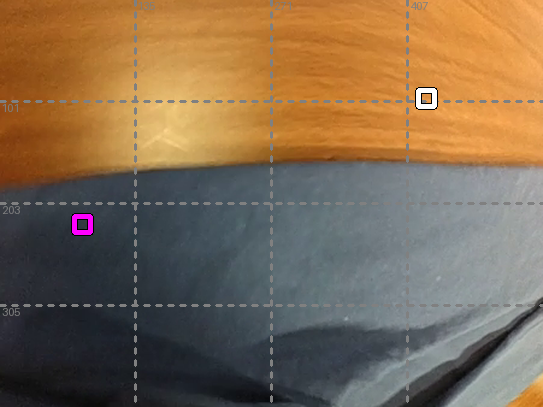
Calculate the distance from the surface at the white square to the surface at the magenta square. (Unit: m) About 0.157m apart.
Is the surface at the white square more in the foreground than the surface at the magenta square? no
